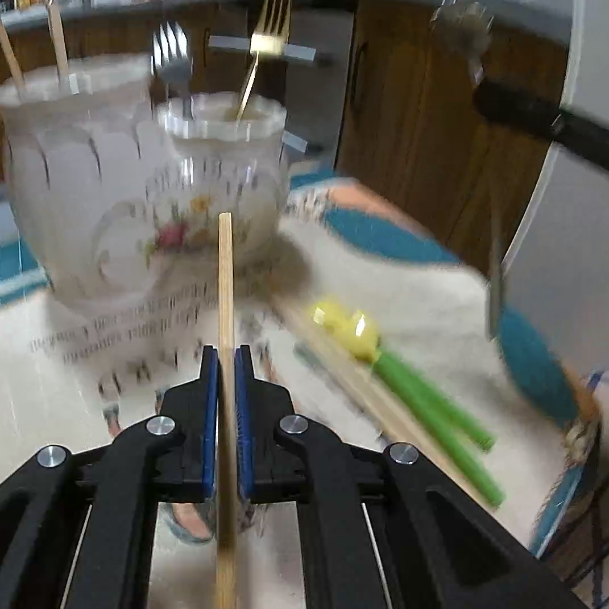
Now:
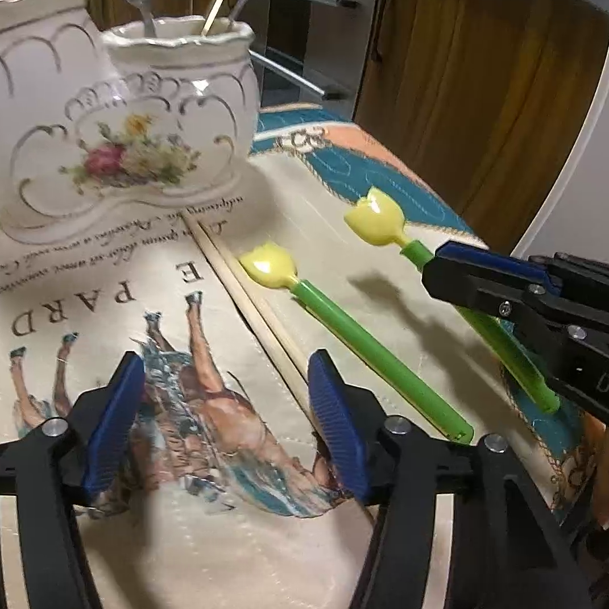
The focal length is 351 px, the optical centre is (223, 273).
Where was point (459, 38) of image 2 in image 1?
[431, 84]
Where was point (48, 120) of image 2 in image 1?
[130, 200]
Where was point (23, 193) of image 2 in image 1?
[101, 267]
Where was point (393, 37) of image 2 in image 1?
[369, 88]
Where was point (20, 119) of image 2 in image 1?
[105, 198]
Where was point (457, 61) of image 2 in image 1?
[430, 105]
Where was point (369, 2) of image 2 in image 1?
[344, 56]
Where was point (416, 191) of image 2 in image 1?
[413, 237]
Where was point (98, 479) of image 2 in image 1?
on the gripper
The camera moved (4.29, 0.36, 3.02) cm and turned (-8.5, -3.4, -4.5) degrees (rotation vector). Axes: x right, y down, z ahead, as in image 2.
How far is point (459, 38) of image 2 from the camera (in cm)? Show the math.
Same point in image 1: (431, 84)
Lens distortion: too large to triangulate
Depth by eye ≈ 33.1 cm
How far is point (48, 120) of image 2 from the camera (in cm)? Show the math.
Same point in image 1: (130, 200)
Lens distortion: too large to triangulate
Depth by eye ≈ 12.4 cm
